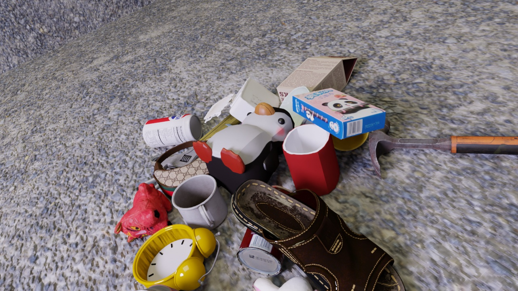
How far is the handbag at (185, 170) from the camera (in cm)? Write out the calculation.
Edge pixels: (160, 188), (203, 161)
Real span ≈ 10.6 cm
Apparent span = sqrt((203 - 160)^2 + (188 - 161)^2) = 51 px
Focal length ≈ 370 px
Depth = focal length * real span / apparent span = 370 * 10.6 / 51 = 76.9 cm
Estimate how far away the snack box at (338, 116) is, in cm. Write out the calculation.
Edge pixels: (294, 95), (376, 130)
Real span ≈ 15.5 cm
Apparent span = sqrt((376 - 294)^2 + (130 - 95)^2) = 89 px
Depth = focal length * real span / apparent span = 370 * 15.5 / 89 = 64.4 cm
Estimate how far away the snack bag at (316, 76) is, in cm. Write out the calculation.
Edge pixels: (277, 86), (351, 73)
Real span ≈ 18.0 cm
Apparent span = sqrt((351 - 277)^2 + (86 - 73)^2) = 75 px
Depth = focal length * real span / apparent span = 370 * 18.0 / 75 = 88.8 cm
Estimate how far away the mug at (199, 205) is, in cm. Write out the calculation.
Edge pixels: (189, 178), (213, 229)
Real span ≈ 10.1 cm
Apparent span = sqrt((213 - 189)^2 + (229 - 178)^2) = 56 px
Depth = focal length * real span / apparent span = 370 * 10.1 / 56 = 66.7 cm
